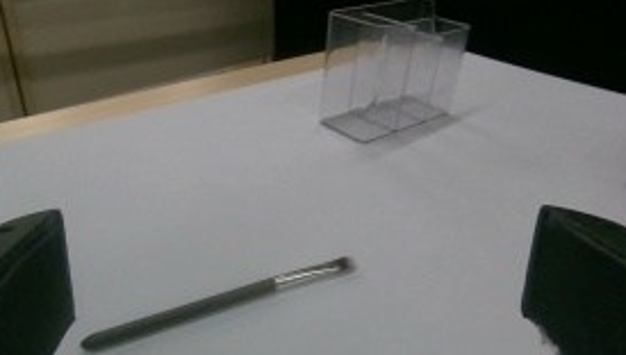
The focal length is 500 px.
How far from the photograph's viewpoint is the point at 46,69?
1409 millimetres

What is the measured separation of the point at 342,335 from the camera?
0.247 metres

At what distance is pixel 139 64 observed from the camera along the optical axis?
5.295ft

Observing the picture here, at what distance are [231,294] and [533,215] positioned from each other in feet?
0.736

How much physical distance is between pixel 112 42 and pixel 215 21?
38.5 centimetres

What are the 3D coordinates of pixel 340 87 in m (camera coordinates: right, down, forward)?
(0.022, -0.077, 0.438)

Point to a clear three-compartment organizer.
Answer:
[394, 69]

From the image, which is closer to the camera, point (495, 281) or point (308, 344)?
point (308, 344)

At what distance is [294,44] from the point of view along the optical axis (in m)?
1.586

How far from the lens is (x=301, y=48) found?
1.565 m

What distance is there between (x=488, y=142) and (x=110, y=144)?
0.329 meters

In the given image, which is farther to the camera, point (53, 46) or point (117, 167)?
point (53, 46)

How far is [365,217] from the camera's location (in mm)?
339

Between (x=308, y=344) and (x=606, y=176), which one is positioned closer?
(x=308, y=344)

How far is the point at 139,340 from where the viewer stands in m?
0.228

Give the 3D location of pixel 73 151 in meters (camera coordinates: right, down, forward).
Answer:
(-0.196, -0.022, 0.384)

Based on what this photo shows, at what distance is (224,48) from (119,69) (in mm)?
410

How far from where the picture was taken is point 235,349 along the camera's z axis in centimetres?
23.1
